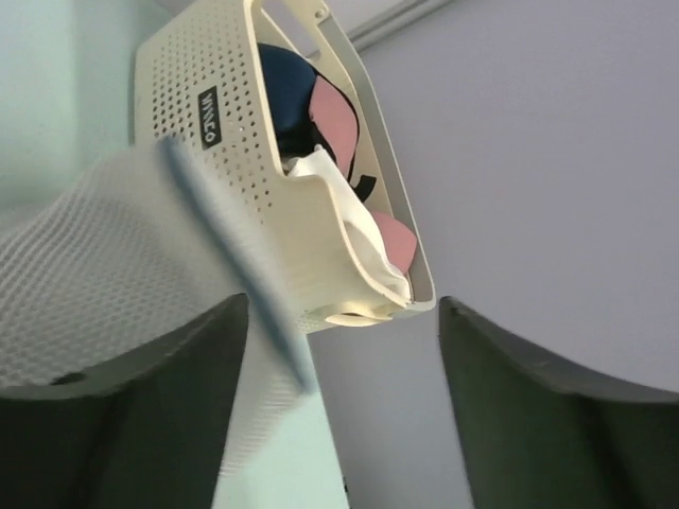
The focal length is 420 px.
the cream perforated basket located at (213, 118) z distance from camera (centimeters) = 34.8
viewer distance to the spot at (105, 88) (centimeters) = 39.1
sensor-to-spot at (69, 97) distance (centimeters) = 35.2
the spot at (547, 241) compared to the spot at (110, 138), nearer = spot at (110, 138)
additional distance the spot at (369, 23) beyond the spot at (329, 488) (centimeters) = 15.4
